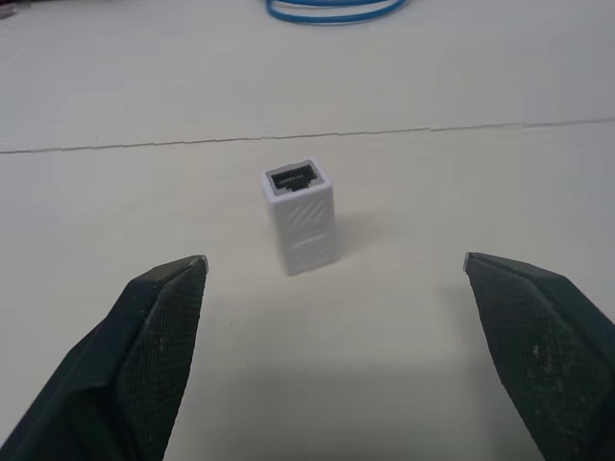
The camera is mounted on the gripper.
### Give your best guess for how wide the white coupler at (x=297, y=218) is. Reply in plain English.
For the white coupler at (x=297, y=218), the width is 2.0 centimeters.

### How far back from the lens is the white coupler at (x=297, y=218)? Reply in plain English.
The depth of the white coupler at (x=297, y=218) is 12.5 centimeters.

